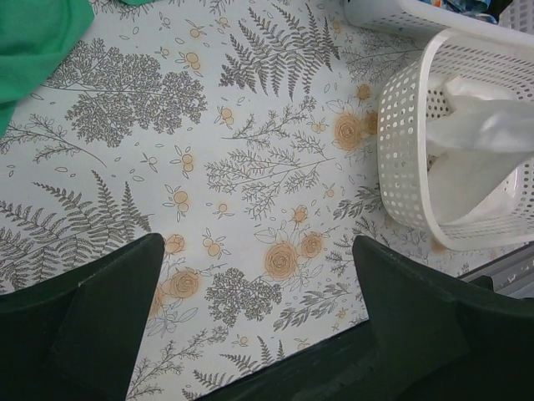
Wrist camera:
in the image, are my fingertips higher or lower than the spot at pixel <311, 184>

lower

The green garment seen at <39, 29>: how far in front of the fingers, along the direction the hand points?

approximately 6.4 in

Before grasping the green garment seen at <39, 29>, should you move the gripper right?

no

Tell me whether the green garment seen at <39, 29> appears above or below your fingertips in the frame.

above

